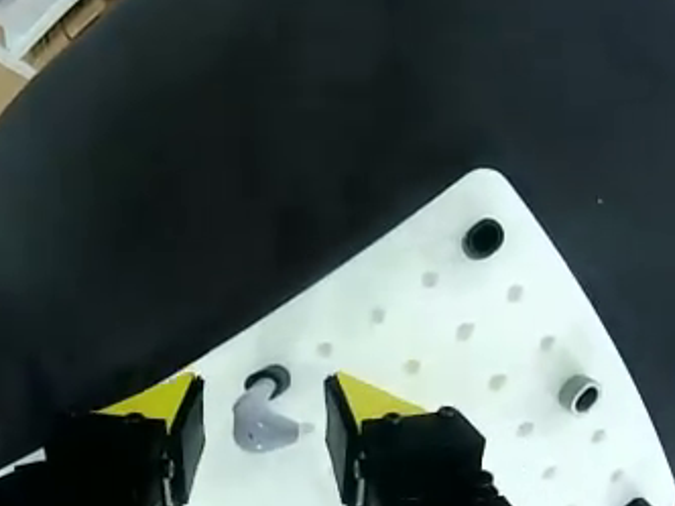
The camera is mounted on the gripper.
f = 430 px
[request] How far away from the viewer does the spot at [212, 155] sit, in cm? Tell me briefly.
[reply] The depth of the spot at [212, 155] is 16.0 cm.
[request] 30 cm: is the small pale earbud at [259, 417] farther than that from the camera?
[reply] no
[request] camera to the spot at [470, 234] distance pls
I need it in cm. Tell me briefly.
[reply] The spot at [470, 234] is at a depth of 12.4 cm.
[request] In three-dimensional space, how far apart are the spot at [224, 70] and the spot at [436, 257], in cm? Tell me briefly.
[reply] The spot at [436, 257] lies at a distance from the spot at [224, 70] of about 11.4 cm.
[request] What is the distance between the camera and the spot at [224, 70], in cm? Tell me briefly.
[reply] Relative to the camera, the spot at [224, 70] sits at a depth of 16.5 cm.
[request] what depth is the spot at [454, 1] at
I need it in cm. Tell me briefly.
[reply] In this image, the depth of the spot at [454, 1] is roughly 14.9 cm.
